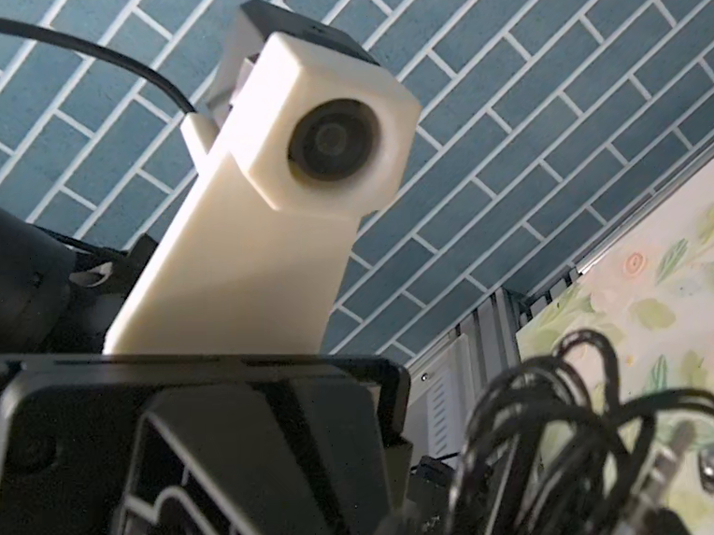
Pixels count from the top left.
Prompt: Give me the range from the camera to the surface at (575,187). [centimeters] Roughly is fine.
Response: 65

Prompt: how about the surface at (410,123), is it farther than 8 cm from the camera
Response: yes

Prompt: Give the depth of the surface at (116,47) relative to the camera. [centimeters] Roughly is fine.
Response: 62

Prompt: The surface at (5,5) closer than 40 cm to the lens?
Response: no

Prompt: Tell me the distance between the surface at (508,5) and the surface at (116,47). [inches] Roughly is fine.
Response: 14

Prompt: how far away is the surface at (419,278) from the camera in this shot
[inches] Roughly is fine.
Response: 29

